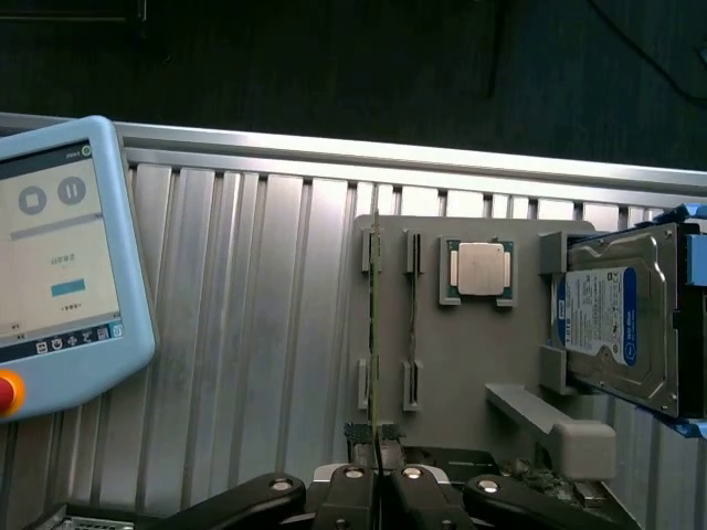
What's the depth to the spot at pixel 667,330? Roughly 22.5 cm from the viewpoint.
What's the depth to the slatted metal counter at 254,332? Roughly 37.8 cm from the viewpoint.
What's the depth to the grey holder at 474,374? Roughly 36.4 cm from the viewpoint.
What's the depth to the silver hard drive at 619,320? Roughly 26.5 cm from the viewpoint.
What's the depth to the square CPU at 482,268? Roughly 35.6 cm from the viewpoint.
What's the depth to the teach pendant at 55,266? Roughly 35.0 cm from the viewpoint.
